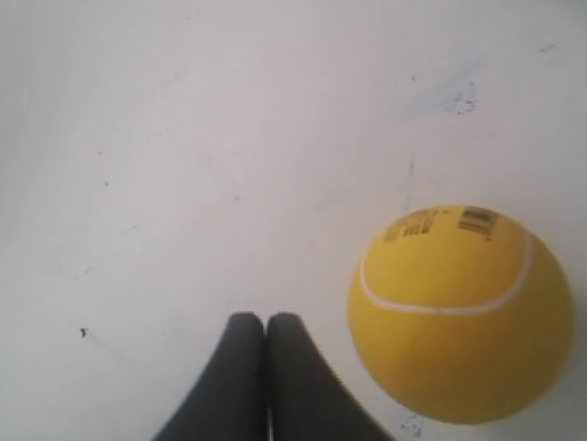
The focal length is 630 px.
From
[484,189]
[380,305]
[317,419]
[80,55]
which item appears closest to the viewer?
[317,419]

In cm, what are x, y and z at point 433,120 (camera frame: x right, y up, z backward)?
(4.7, 3.4, -21.8)

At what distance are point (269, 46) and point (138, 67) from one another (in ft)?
0.18

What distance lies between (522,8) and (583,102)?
0.122 ft

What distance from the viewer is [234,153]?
0.773ft

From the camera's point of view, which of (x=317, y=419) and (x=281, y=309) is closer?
(x=317, y=419)

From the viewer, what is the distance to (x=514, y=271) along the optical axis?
144mm

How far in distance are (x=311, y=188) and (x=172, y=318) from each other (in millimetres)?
71

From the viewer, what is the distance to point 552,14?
21.3 centimetres

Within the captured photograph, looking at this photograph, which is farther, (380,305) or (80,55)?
(80,55)

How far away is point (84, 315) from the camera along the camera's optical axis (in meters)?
0.24

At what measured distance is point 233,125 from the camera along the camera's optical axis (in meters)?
0.24

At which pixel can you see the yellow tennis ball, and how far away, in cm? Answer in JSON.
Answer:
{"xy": [461, 314], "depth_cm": 14.3}

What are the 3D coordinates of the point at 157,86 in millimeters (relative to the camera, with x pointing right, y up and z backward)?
(-54, 53, -248)

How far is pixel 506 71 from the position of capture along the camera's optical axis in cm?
21.4

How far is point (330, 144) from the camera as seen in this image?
0.23 m

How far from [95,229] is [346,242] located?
0.10 m

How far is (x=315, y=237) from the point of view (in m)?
0.22
